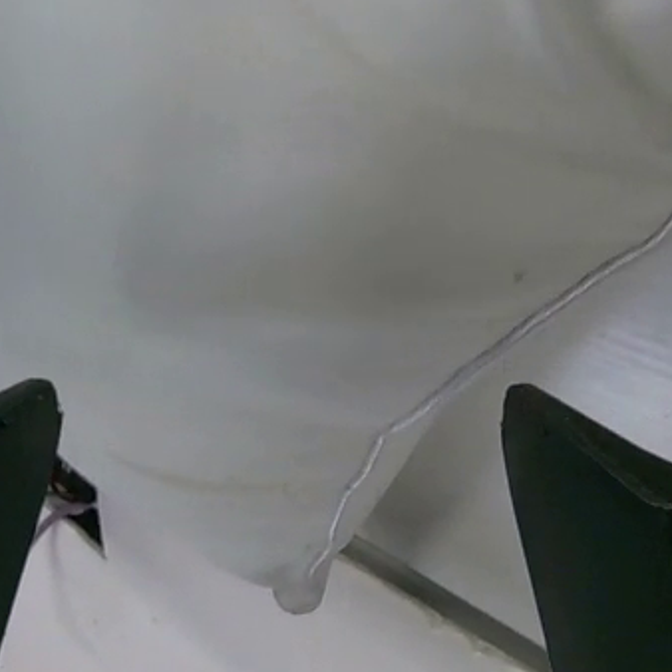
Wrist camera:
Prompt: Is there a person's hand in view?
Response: No, there is no hand in view.

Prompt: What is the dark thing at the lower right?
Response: It is one of the gripper's fingers.

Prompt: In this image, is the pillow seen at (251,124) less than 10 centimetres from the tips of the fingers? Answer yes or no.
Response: Yes.

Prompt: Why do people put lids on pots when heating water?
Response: A lid keeps heat in, so the water boils faster.

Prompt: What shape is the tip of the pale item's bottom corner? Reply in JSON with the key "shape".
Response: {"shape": "rounded"}

